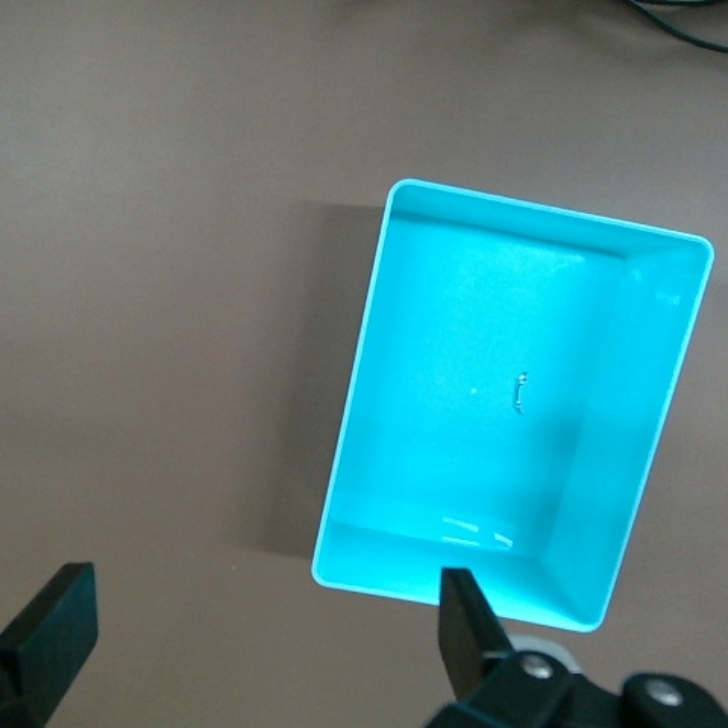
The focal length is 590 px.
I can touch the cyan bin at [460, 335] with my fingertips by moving 15.1cm to the right, 4.4cm up and 38.0cm forward.
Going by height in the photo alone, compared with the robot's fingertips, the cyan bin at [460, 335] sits higher.
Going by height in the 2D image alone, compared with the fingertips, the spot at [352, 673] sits lower.
